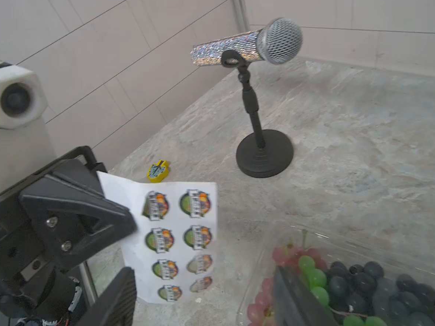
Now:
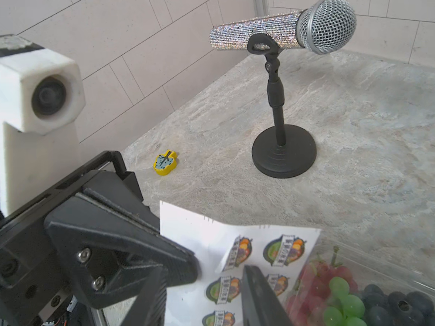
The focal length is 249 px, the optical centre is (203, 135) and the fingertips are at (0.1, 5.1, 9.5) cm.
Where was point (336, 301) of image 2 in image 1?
[304, 275]
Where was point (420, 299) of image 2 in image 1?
[372, 267]
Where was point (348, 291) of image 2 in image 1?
[313, 266]
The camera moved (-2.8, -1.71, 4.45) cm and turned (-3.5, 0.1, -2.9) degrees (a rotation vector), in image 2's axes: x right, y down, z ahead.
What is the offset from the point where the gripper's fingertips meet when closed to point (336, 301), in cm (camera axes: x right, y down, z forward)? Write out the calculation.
In image 1: (304, 275)
Lens distortion: small
With the camera's turn undone = (304, 275) rotated by (3.5, -0.1, 2.9) degrees = (294, 260)
Shift in x = 294 - 336 = -42 px
Pixels from centre = 294 - 203 = 91 px
Depth = (focal length * move right - pixels from centre * move ahead) / shift = (249 * (-2.8) - 91 * 4.45) / (-42) = (-697.2 - 404.95) / (-42) = -1102.15 / (-42) = 26.2 cm
Right of the camera ≈ 14.1 cm
Down from the camera ≈ 16.2 cm
Offset = (right, down, depth) - fingertips = (14.1, 16.2, 26.2) - (0.1, 5.1, 9.5) = (14.0, 11.1, 16.7) cm
Between the fingers? no
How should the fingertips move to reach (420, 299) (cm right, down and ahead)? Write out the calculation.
In image 1: (372, 267)
Lens distortion: small
With the camera's turn undone = (372, 267) rotated by (3.5, -0.1, 2.9) degrees = (360, 256)
Shift in x = 360 - 420 = -60 px
Pixels from centre = 360 - 203 = 157 px
Depth = (focal length * move right - pixels from centre * move ahead) / shift = (249 * (-2.8) - 157 * 4.45) / (-60) = (-697.2 - 698.65) / (-60) = -1395.85 / (-60) = 23.3 cm
Right of the camera ≈ 20.5 cm
Down from the camera ≈ 14.3 cm
Offset = (right, down, depth) - fingertips = (20.5, 14.3, 23.3) - (0.1, 5.1, 9.5) = (20.4, 9.2, 13.8) cm
Between the fingers? no
